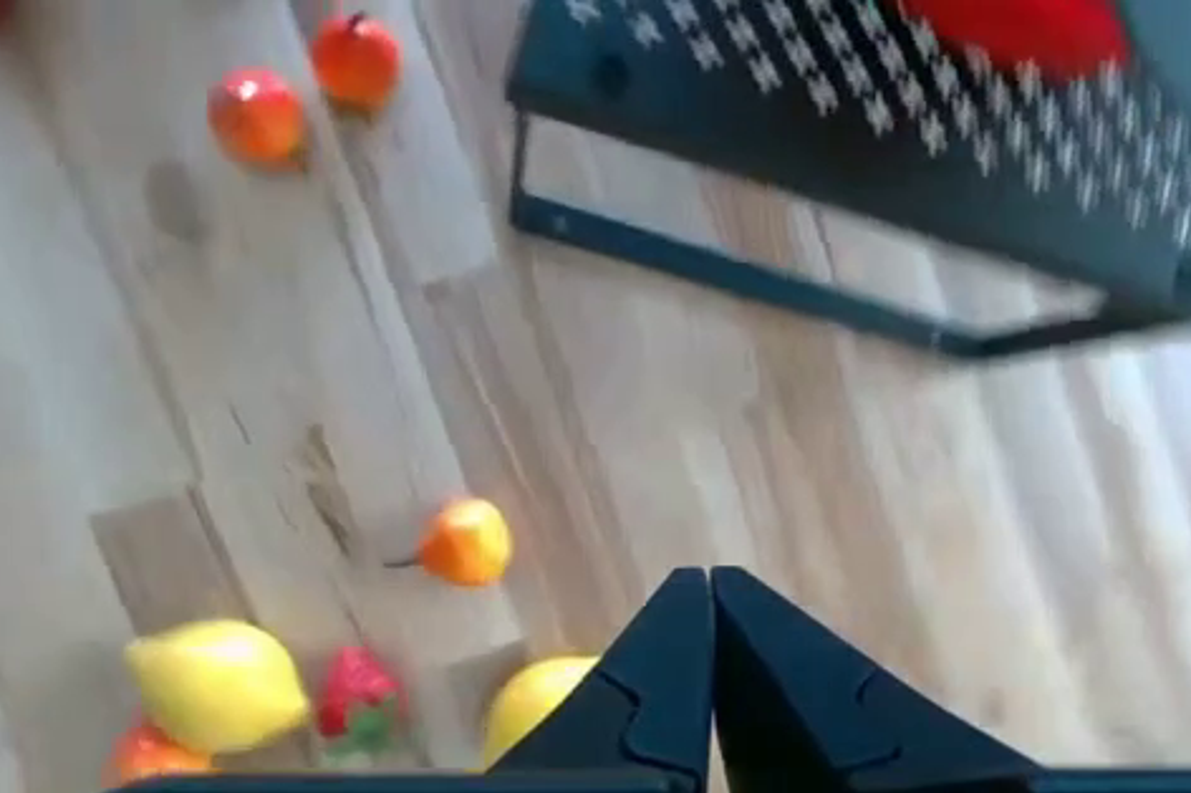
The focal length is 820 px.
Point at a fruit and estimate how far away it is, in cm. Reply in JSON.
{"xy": [258, 114], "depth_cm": 28.9}
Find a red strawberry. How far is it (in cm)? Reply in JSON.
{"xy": [359, 705], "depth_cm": 28.7}
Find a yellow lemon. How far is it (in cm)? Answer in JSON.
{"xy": [213, 667], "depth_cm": 27.6}
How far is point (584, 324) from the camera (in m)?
0.334
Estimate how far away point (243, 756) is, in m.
0.307
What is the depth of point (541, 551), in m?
0.330
